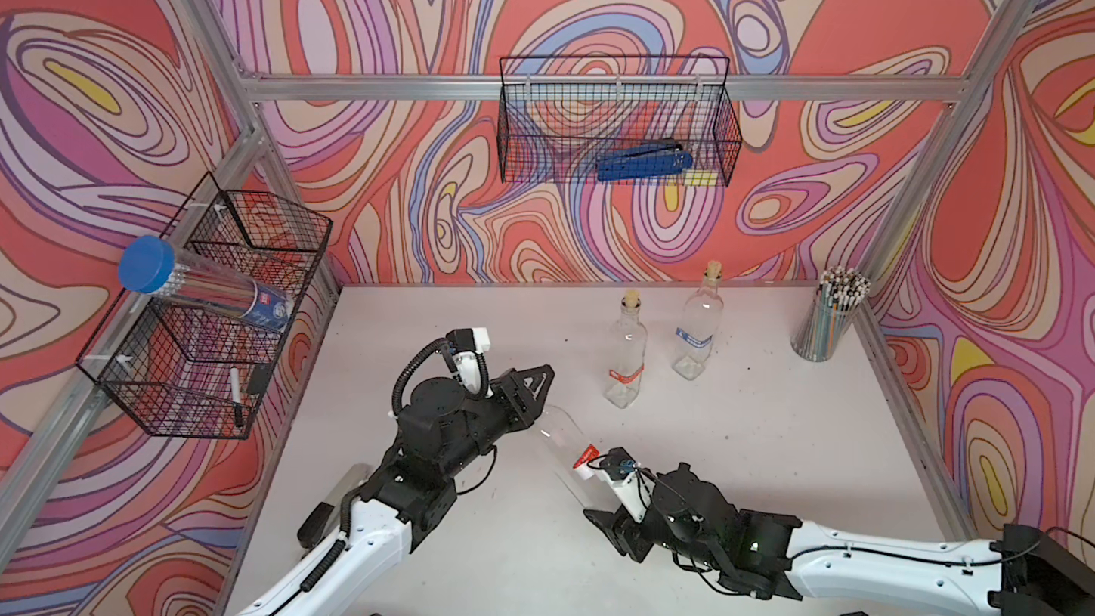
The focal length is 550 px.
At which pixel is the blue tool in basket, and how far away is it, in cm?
(645, 161), 92.2 cm
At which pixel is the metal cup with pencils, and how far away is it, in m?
(816, 337), 1.057 m
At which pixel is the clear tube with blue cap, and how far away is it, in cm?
(150, 264), 63.8 cm
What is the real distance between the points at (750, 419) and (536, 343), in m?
0.441
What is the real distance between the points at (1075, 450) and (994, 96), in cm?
55.6
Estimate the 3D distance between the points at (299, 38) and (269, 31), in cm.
4.4
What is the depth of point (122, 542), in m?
0.691
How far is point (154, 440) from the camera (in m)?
0.734
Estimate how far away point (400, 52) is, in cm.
89.0
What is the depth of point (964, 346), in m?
0.949
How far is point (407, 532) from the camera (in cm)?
55.2
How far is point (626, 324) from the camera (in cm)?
88.4
